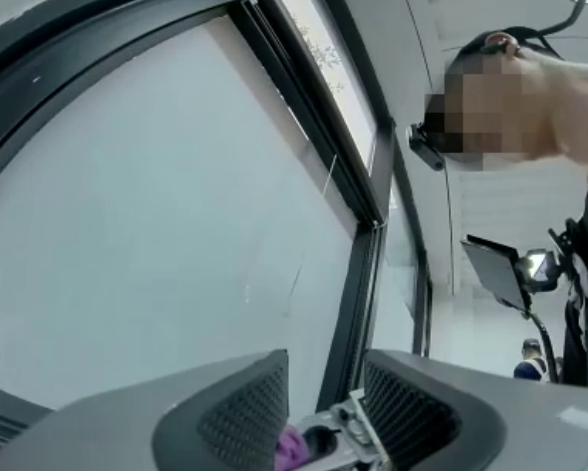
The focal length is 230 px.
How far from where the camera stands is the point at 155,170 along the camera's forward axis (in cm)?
33.0

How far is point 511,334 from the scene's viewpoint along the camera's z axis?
92.11 inches

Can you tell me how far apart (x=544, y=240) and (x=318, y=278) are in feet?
9.747

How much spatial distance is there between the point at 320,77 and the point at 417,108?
48.46 inches

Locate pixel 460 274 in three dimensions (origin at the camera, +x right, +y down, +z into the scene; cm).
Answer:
(243.0, 56.2, 286.7)

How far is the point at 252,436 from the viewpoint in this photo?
82 mm

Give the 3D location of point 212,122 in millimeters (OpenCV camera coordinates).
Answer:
(-157, -211, 413)

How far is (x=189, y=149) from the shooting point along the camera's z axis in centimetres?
37.8

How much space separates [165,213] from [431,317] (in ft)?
12.755

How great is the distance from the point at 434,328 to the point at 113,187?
393.1 centimetres

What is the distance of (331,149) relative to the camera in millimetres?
653

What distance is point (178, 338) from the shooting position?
34.7cm

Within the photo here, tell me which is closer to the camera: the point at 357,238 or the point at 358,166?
the point at 358,166

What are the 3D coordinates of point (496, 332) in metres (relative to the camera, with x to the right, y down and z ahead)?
(2.926, 1.436, 2.494)

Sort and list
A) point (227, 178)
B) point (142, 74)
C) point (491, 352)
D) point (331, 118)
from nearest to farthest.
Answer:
point (142, 74), point (227, 178), point (331, 118), point (491, 352)

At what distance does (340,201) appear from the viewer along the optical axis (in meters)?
0.823

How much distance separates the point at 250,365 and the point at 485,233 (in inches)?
116.57

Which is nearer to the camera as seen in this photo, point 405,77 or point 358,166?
point 358,166

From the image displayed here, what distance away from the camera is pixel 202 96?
393 millimetres

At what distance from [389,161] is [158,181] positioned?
4.187ft

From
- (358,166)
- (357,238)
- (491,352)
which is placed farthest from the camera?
(491,352)

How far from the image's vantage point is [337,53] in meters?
1.126

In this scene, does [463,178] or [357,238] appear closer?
[357,238]
